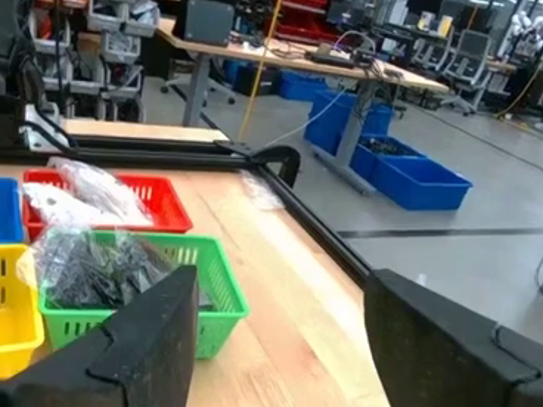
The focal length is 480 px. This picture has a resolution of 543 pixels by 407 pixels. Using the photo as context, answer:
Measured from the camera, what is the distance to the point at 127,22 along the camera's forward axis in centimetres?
192.4

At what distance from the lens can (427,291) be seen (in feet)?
0.30

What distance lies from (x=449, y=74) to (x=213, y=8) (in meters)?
4.04

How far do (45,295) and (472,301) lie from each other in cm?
224.0

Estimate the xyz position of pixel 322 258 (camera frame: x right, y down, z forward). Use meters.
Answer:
(0.060, 0.067, 0.580)

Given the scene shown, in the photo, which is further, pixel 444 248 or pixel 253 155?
pixel 444 248

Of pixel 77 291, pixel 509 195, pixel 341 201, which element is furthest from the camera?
pixel 509 195

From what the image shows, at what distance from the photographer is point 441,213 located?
312.5cm

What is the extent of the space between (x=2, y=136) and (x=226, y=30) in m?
1.70

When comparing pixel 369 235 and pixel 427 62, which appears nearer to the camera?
pixel 369 235

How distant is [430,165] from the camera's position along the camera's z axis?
3276 mm

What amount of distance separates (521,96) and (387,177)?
3.43 metres

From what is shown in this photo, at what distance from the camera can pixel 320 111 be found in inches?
132.84

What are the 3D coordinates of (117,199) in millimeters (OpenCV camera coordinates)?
(-149, -3, 446)

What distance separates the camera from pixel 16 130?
567 millimetres

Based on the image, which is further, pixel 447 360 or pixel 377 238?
pixel 377 238

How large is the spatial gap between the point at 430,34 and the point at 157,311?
5.31 m

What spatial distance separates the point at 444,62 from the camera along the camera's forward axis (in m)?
5.32

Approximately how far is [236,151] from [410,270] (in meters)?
1.79

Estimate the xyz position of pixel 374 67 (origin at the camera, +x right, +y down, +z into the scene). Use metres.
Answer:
(0.572, -0.769, 2.728)

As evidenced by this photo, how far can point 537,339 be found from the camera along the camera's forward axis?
2.12 m

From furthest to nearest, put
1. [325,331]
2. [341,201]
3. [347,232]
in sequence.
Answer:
[341,201] > [347,232] > [325,331]

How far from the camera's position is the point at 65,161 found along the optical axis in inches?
17.75
